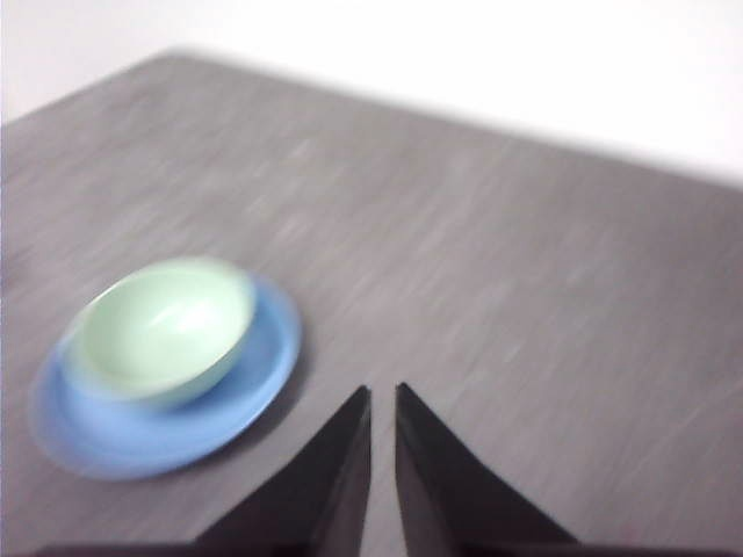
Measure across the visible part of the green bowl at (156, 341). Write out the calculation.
Real size ≈ 13.5 cm
Edges: (79, 315), (241, 343)
Size in pixels = sqrt((241 - 79)^2 + (343 - 315)^2) = 164 px
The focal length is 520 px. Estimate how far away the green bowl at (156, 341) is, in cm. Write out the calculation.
Depth = focal length * real size / size in pixels = 520 * 13.5 / 164 = 42.8 cm
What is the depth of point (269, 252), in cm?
57.5
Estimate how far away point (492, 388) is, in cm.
44.8
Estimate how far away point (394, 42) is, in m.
0.793
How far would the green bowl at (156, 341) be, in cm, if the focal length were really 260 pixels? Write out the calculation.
Depth = focal length * real size / size in pixels = 260 * 13.5 / 164 = 21.4 cm
